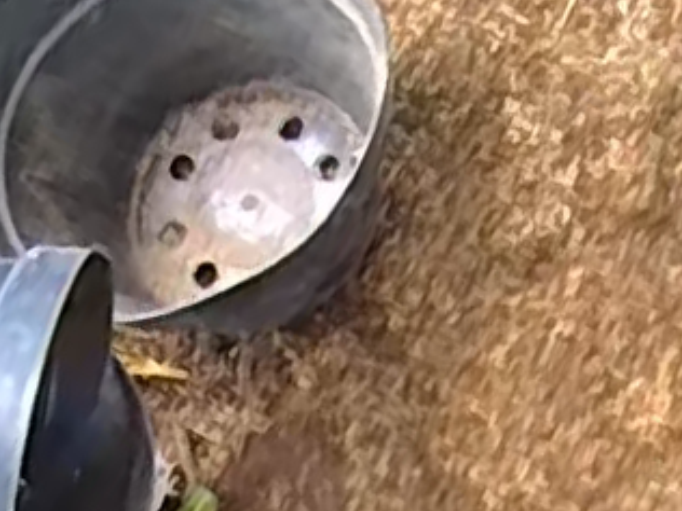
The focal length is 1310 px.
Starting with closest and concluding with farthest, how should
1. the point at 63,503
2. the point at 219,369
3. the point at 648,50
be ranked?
the point at 63,503, the point at 648,50, the point at 219,369

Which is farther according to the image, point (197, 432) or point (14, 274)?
point (197, 432)

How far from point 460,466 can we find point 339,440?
68 millimetres

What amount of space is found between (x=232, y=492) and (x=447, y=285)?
16.1 centimetres

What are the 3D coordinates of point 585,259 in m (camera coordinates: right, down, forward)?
(0.123, 0.002, 0.677)

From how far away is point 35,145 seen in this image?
2.327 ft

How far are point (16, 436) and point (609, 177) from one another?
359mm

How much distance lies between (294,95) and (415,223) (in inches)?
4.63

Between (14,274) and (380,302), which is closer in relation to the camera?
(14,274)

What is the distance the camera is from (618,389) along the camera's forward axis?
69.0 cm

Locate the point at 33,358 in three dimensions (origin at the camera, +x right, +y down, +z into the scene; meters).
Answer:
(-0.101, 0.034, 0.426)

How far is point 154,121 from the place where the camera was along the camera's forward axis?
0.776 meters

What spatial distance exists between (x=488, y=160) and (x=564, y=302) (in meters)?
0.084

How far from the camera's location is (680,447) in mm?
696

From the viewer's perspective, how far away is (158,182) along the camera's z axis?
78.5cm

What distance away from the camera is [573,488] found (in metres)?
0.685

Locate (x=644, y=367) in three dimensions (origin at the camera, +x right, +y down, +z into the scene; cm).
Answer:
(15.6, 5.8, 69.2)

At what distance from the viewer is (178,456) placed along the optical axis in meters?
0.710

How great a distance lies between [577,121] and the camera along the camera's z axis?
0.677 m

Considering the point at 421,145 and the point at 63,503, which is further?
the point at 421,145

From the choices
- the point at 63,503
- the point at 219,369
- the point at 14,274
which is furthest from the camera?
the point at 219,369

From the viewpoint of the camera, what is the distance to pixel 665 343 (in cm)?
69.4

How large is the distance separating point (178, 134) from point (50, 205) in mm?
108
